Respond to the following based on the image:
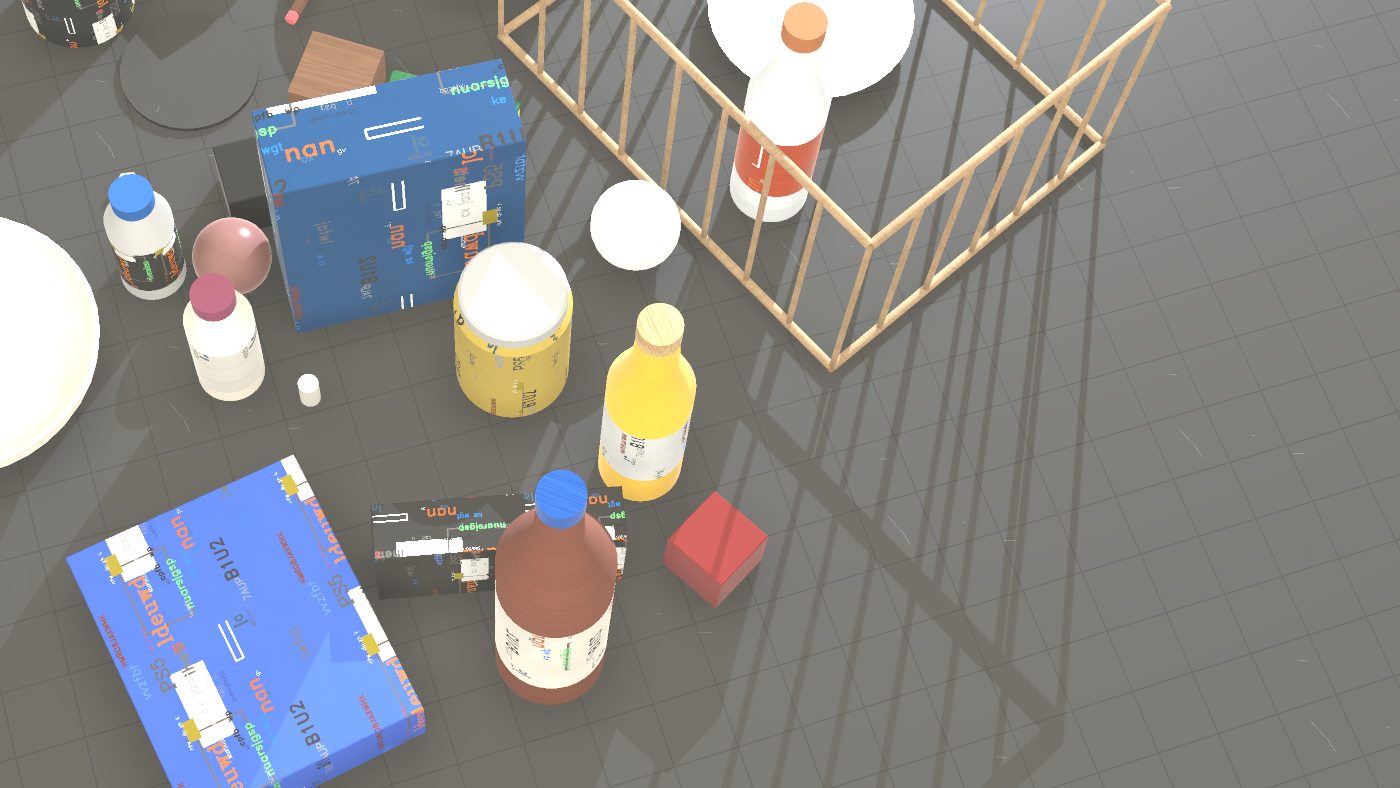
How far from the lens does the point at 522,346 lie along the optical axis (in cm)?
155.8

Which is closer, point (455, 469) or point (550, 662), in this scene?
point (550, 662)

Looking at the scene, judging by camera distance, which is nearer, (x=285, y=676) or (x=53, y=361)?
(x=285, y=676)

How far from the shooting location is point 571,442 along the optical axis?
1662mm

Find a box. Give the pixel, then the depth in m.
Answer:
(391, 189), 1.527 m

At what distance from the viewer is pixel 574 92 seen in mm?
1780

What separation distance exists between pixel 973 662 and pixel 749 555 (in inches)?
7.06

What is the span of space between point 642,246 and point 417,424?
207 millimetres

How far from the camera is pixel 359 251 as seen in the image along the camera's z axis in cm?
159.2

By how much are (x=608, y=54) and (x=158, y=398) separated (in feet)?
1.443

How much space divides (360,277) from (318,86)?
167 mm

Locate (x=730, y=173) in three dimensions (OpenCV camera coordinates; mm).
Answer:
(23, -169, 1762)

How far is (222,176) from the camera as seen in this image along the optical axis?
1671 millimetres

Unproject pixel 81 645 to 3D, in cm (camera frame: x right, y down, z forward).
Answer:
(-42.2, 17.2, 157.2)

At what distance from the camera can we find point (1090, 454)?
5.548 feet

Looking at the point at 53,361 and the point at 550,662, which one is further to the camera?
the point at 53,361

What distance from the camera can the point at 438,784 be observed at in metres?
1.553

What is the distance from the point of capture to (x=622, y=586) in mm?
1621
